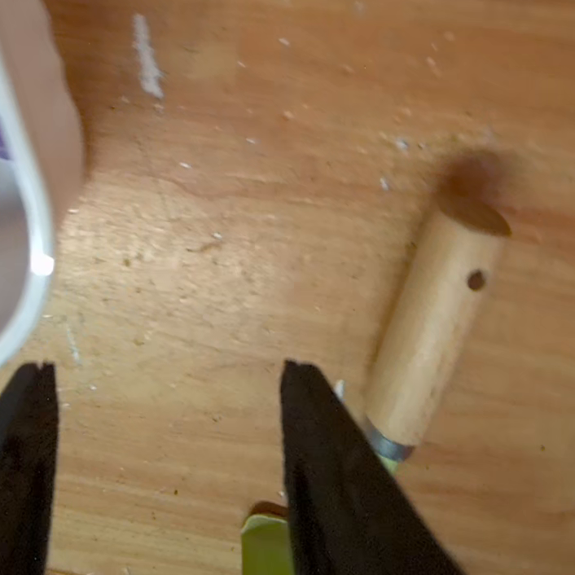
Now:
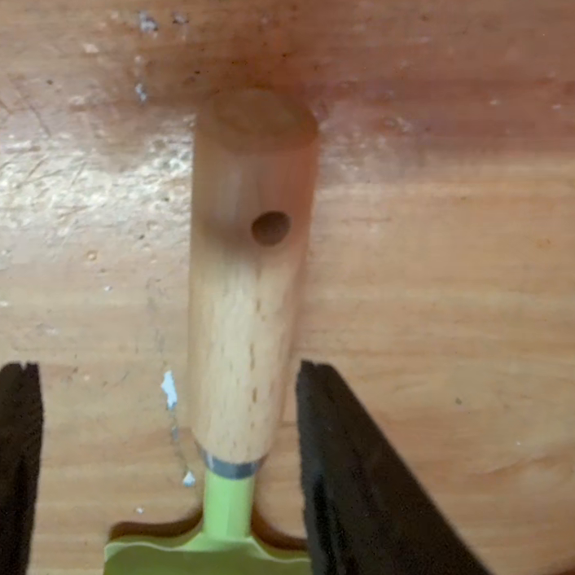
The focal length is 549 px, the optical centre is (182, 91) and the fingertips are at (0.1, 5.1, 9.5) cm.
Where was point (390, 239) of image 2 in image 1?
[519, 315]
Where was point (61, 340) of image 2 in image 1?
[272, 340]
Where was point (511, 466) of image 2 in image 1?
[571, 511]
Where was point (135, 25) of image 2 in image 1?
[394, 143]
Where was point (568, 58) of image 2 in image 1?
out of view
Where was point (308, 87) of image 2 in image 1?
[488, 204]
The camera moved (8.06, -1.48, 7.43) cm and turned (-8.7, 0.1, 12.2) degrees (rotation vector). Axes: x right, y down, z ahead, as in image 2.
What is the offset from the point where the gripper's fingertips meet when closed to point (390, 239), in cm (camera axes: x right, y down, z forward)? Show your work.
Same point in image 1: (519, 315)
Lens distortion: small
Corrected for the turn = (519, 315) rotated by (8.7, -0.1, -12.2) degrees = (534, 152)
Shift in x = 534 - 390 = 144 px
Pixels from centre = 534 - 182 = 352 px
Depth = (focal length × move right - pixels from centre × move ahead) / shift = (549 × 8.06 - 352 × 7.43) / 144 = (4424.94 - 2615.36) / 144 = 1809.58 / 144 = 12.6 cm
Right of the camera ≈ 4.8 cm
Down from the camera ≈ 3.2 cm
From the fingertips = (right, down, depth) - fingertips = (4.8, 3.2, 12.6) - (0.1, 5.1, 9.5) = (4.7, -1.9, 3.1) cm
Is that point where the fingertips would close? no
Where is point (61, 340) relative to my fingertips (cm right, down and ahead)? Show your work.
Same point in image 1: (272, 340)
Lens distortion: small
Corrected for the turn = (272, 340) rotated by (8.7, -0.1, -12.2) degrees = (306, 223)
Shift in x = 306 - 61 = 245 px
Pixels from centre = 306 - 182 = 124 px
Depth = (focal length × move right - pixels from centre × move ahead) / shift = (549 × 8.06 - 124 × 7.43) / 245 = (4424.94 - 921.32) / 245 = 3503.62 / 245 = 14.3 cm
Right of the camera ≈ -3.1 cm
Down from the camera ≈ 6.1 cm
From the fingertips = (right, down, depth) - fingertips = (-3.1, 6.1, 14.3) - (0.1, 5.1, 9.5) = (-3.2, 1.0, 4.8) cm
Is that point where the fingertips would close? no
